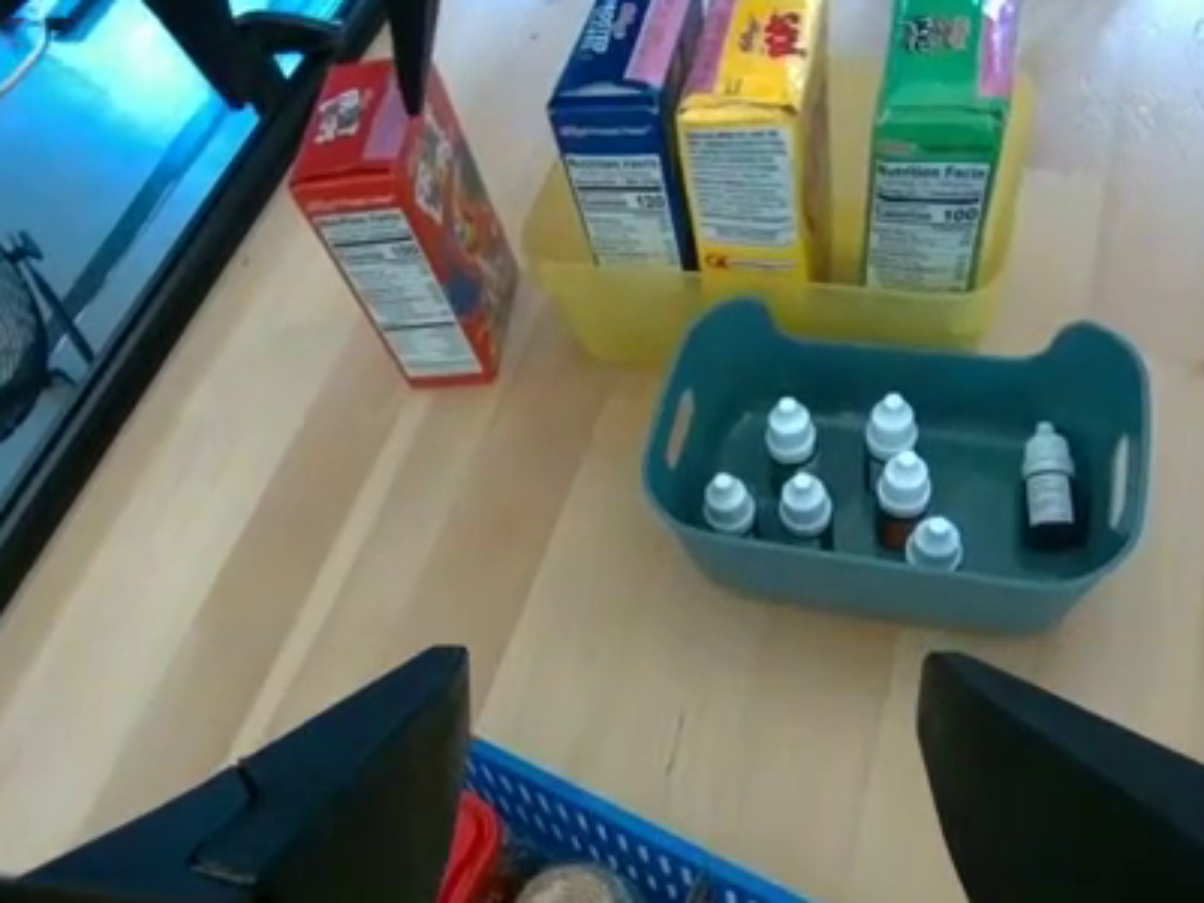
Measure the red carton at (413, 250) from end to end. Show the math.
True size: about 13.6 cm
Edge pixels: (338, 66), (467, 381)
Size in pixels = sqrt((467 - 338)^2 + (381 - 66)^2) = 340 px
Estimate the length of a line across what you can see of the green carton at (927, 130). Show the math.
True size: about 3.8 cm
Edge pixels: (877, 122), (999, 142)
Size in pixels = sqrt((999 - 877)^2 + (142 - 122)^2) = 124 px
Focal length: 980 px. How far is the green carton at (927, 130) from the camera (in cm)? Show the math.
Distance from the camera = focal length * true size / size in pixels = 980 * 3.8 / 124 = 30.0 cm
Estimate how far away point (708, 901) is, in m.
0.221
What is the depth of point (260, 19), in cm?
58.0
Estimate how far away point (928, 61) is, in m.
0.307
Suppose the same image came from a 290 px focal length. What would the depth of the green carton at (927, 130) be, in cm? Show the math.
Distance from the camera = focal length * true size / size in pixels = 290 * 3.8 / 124 = 8.9 cm
